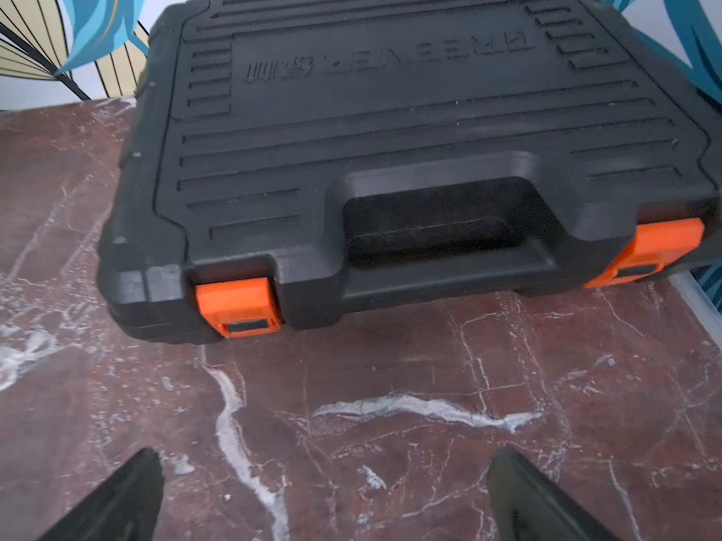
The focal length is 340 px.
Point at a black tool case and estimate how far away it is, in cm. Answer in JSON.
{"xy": [425, 146], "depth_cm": 19.5}
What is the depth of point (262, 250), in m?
0.166
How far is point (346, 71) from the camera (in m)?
0.234
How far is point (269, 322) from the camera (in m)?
0.193
